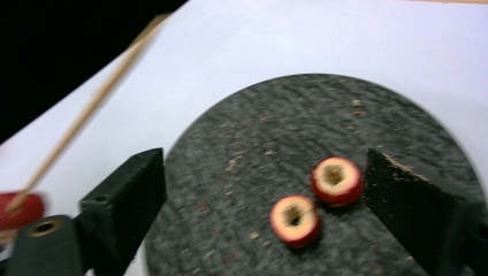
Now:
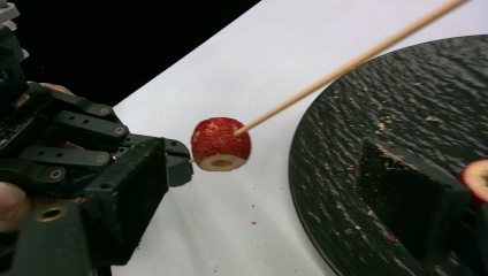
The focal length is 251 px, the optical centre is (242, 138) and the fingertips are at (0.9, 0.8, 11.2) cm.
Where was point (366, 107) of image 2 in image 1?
[224, 142]
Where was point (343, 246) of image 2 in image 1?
out of view
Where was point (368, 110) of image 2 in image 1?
[225, 146]
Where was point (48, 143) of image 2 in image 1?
out of view
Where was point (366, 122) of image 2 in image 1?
[221, 158]
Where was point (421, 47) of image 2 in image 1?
[273, 82]
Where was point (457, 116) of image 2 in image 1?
[287, 150]
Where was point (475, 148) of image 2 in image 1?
[296, 180]
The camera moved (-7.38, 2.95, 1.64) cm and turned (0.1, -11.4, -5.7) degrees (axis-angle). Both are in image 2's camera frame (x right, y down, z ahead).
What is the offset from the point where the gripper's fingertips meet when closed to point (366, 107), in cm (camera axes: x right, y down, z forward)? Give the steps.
In image 1: (224, 142)
Lens distortion: small
Corrected for the turn = (224, 142) rotated by (-0.1, 11.4, 5.7) degrees = (274, 143)
Disparity in x = 274 - 366 = -92 px
Pixels from centre = 274 - 242 = 32 px
Depth = (focal length * move right - pixels from centre * move ahead) / disparity = (251 * (-7.38) - 32 * 1.64) / (-92) = (-1852.38 - 52.48) / (-92) = -1904.86 / (-92) = 20.7 cm
Right of the camera = (x - centre x) * depth / focal length = (366 - 242) * 20.7 / 251 = 10.2 cm
Down from the camera = (y - centre y) * depth / focal length = (107 - 138) * 20.7 / 251 = -2.6 cm
Offset = (right, down, depth) - fingertips = (10.2, -2.6, 20.7) - (0.9, 0.8, 11.2) = (9.3, -3.4, 9.5) cm
Would closing now pinch that exact spot? no
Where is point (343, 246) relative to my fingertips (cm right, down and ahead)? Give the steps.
In image 1: out of view, so can't triangulate
Estimated depth ~ 14.1 cm
Right of the camera = (x - centre x) * depth / focal length = (343 - 242) * 14.1 / 251 = 5.7 cm
Down from the camera = (y - centre y) * depth / focal length = (246 - 138) * 14.1 / 251 = 6.1 cm
Offset = (right, down, depth) - fingertips = (5.7, 6.1, 14.1) - (0.9, 0.8, 11.2) = (4.8, 5.3, 2.9) cm
Would closing now pinch that exact spot? no
